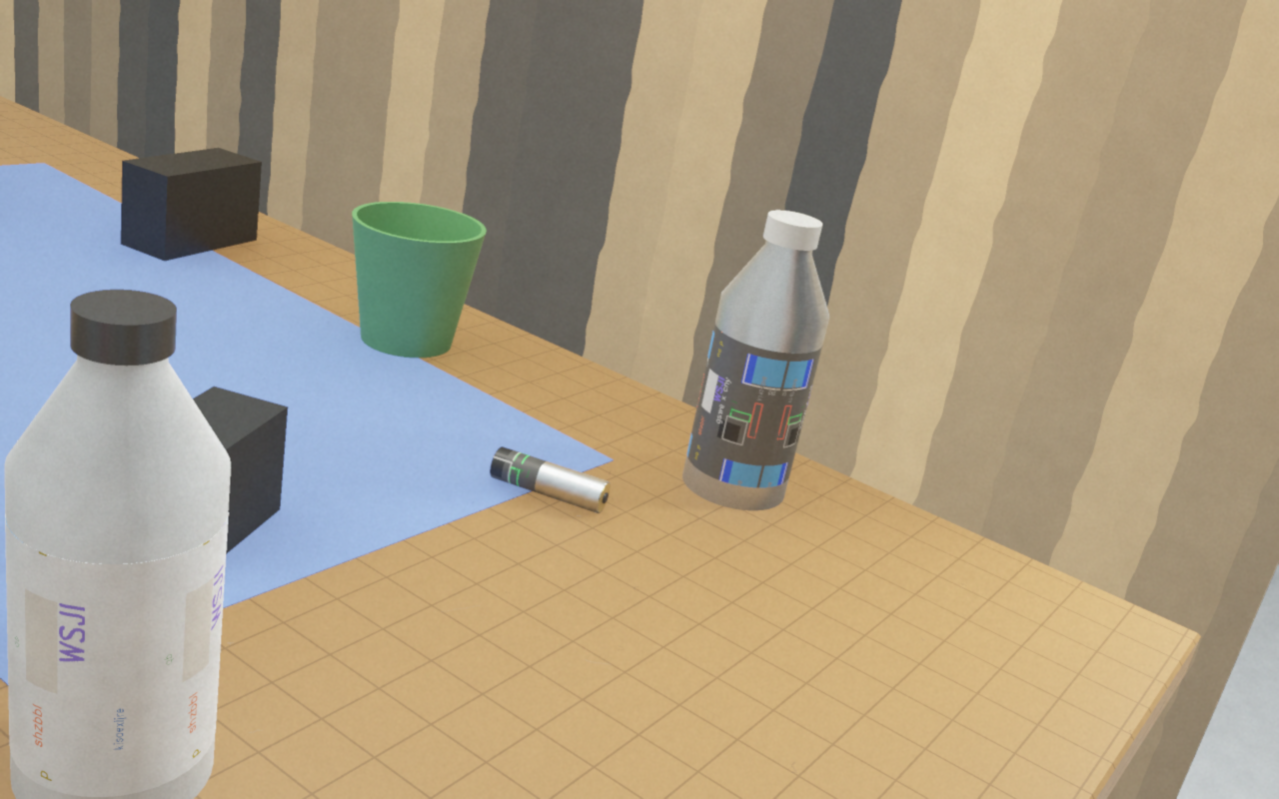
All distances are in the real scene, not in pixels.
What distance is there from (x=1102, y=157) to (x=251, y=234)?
0.645 meters

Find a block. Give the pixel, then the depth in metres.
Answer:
(189, 202), 0.920 metres

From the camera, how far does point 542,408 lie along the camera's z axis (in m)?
0.797

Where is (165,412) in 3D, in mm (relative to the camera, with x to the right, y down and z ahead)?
(-145, 4, 382)

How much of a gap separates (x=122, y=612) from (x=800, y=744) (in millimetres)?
279

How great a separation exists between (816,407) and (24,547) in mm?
774

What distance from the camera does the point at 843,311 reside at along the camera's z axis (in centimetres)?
103.9

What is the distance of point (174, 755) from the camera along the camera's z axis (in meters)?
0.419

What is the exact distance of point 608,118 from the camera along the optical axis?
1.137 metres

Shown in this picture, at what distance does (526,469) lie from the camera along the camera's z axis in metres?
0.682

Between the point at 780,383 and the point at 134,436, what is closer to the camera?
the point at 134,436

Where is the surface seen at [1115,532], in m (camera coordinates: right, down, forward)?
(0.359, 0.101, 0.945)

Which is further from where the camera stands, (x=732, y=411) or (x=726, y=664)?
(x=732, y=411)

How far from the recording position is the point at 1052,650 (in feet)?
2.083

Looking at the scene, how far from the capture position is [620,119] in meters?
1.130

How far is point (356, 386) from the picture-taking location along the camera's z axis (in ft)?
2.550

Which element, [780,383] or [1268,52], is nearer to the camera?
[780,383]

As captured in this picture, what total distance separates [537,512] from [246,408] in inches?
6.40

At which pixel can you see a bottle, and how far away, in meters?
[115, 568], 0.378 meters
